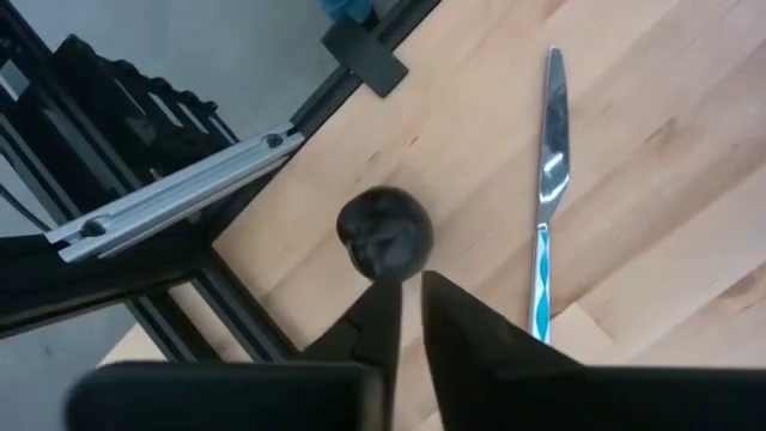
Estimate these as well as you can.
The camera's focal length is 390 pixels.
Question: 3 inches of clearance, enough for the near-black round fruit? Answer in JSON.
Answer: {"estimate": true}

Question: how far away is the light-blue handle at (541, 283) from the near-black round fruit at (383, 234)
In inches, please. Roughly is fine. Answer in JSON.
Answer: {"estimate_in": 4}

